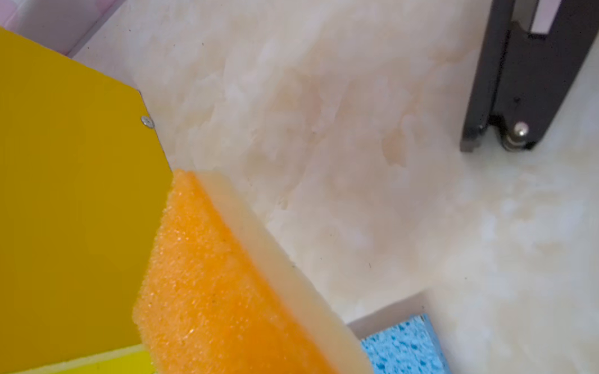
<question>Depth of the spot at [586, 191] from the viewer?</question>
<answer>Approximately 6.5 in.</answer>
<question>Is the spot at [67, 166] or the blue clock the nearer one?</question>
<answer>Not in view.</answer>
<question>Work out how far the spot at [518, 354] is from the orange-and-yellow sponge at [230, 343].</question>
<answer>Approximately 5.5 in.</answer>
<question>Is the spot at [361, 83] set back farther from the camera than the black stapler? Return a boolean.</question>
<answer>True</answer>
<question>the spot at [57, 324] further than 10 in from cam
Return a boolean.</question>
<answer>False</answer>
